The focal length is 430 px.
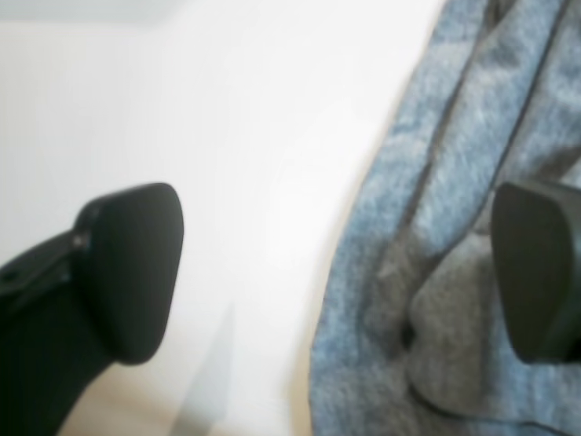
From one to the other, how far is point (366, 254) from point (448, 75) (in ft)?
0.299

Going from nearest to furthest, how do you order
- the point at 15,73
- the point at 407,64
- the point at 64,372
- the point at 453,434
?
the point at 64,372
the point at 453,434
the point at 407,64
the point at 15,73

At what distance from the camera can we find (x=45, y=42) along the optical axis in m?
0.295

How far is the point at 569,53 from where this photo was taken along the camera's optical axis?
167 millimetres

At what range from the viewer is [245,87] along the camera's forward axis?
0.791ft

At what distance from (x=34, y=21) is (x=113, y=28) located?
63 millimetres

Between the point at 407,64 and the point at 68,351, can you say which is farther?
the point at 407,64

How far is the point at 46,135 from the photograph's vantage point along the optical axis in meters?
0.271

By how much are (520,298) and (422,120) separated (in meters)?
0.128

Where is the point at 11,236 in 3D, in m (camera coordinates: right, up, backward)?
(-0.153, -0.010, -0.258)

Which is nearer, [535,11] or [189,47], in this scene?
[535,11]

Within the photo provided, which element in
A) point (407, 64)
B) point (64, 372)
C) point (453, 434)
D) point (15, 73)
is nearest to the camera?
point (64, 372)

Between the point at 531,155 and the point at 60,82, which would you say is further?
the point at 60,82

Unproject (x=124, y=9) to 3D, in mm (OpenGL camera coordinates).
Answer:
(-101, 129, -283)

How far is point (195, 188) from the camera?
0.232 metres

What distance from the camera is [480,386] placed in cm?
13.4

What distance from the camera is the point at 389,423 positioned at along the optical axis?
152 millimetres

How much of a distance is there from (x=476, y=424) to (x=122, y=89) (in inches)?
9.90

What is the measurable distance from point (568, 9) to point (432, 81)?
0.213 ft

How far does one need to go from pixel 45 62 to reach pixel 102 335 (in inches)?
10.48

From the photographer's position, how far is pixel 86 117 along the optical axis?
26.6cm

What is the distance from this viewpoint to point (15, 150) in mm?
274

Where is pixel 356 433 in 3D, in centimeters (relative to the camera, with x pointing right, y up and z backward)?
(2.5, -8.0, -15.4)
